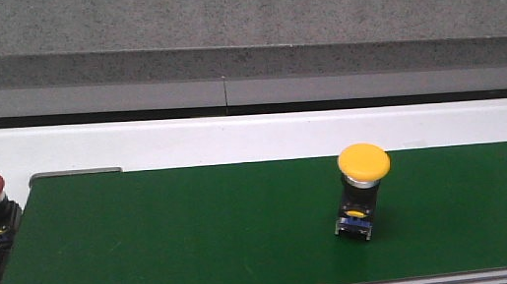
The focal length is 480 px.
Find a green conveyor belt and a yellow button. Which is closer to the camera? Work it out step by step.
Green conveyor belt: pixel (114, 242), depth ≈ 38.4 cm
Yellow button: pixel (363, 161), depth ≈ 34.5 cm
Comparison: 34.5 < 38.4
Closer: yellow button
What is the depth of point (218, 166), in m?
0.45
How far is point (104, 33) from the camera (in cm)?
53.7
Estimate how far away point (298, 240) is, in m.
0.39
